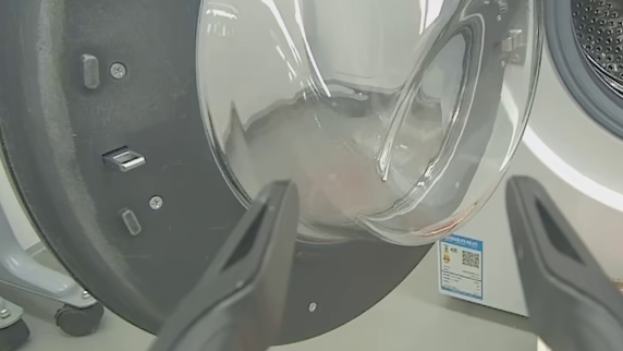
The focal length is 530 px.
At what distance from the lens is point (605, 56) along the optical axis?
1.777 feet

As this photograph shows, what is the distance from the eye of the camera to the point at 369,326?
728 millimetres

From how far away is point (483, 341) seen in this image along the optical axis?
708 millimetres

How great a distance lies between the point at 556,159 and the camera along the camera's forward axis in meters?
0.61

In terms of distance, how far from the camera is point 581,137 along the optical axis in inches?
23.17

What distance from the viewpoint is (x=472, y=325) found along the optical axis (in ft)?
2.40

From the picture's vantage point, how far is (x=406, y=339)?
2.318 ft

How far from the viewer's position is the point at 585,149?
1.942 feet
